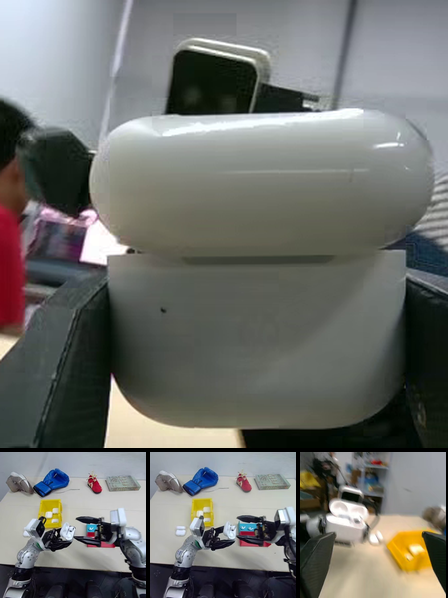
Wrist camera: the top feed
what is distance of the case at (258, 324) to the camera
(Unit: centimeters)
8.6 cm, roughly.
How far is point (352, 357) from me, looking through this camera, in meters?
Roughly 0.084 m from the viewpoint.
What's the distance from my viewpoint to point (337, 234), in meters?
Estimated at 0.080 m.
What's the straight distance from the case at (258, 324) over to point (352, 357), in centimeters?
My estimate is 1.6 cm.
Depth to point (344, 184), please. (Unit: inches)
3.0 in, roughly.
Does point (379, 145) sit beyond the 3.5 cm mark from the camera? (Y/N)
Y
